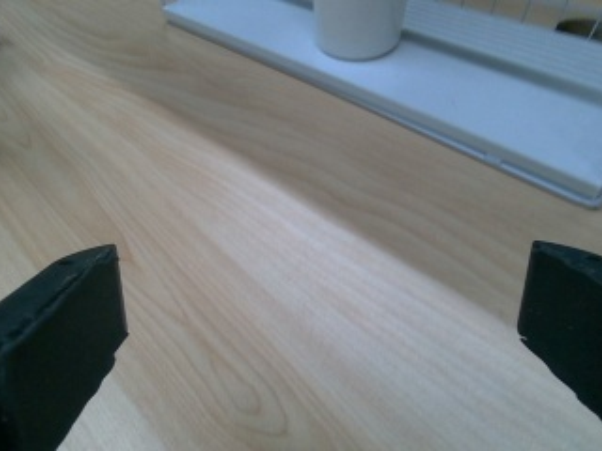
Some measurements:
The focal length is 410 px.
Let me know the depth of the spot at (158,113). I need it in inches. 11.7 in
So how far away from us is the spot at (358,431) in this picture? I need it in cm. 16.0 cm
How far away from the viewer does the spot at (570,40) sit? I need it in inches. 12.2 in
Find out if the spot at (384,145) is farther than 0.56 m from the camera no
